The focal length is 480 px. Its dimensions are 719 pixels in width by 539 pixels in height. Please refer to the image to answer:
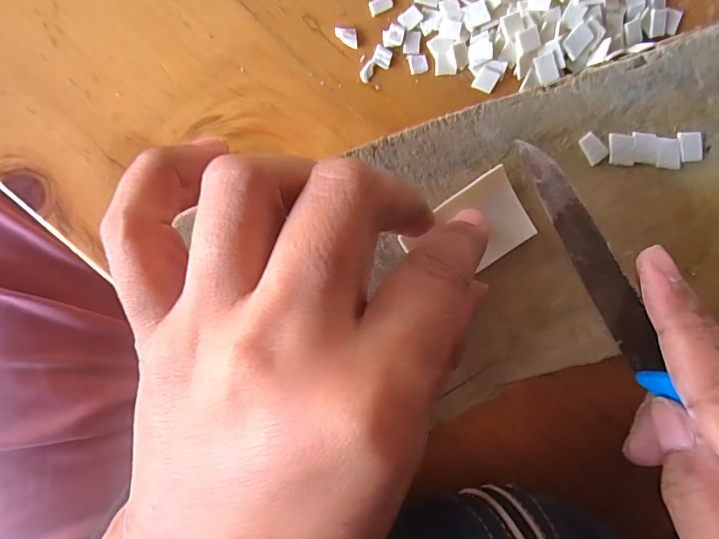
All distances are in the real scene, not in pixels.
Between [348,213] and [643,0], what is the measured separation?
0.502ft

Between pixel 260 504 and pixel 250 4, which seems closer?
pixel 260 504

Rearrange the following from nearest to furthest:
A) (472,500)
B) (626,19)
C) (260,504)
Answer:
1. (260,504)
2. (472,500)
3. (626,19)

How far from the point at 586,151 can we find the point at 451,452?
0.12 m

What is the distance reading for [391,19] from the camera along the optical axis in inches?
6.68

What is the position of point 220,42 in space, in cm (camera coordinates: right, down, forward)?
(-4.8, -7.8, 16.5)

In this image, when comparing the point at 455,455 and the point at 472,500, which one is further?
the point at 455,455

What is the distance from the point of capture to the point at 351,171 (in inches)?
4.25

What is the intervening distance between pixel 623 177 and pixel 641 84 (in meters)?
0.03

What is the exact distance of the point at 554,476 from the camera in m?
0.17

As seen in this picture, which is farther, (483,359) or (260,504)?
(483,359)

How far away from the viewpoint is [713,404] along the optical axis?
12.4 cm

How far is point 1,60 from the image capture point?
15.8 cm

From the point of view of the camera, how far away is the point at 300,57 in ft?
0.55

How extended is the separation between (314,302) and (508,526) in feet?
0.33

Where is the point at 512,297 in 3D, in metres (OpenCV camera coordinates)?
(0.054, 0.010, 0.169)

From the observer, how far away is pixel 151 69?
16.3 cm

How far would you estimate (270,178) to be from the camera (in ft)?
0.36

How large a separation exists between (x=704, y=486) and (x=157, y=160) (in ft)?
0.56

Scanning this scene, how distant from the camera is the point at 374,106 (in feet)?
0.56

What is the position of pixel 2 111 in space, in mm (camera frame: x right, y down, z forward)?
(-117, -52, 158)

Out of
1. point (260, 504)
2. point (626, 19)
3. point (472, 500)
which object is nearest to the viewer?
point (260, 504)

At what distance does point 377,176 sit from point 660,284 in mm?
89
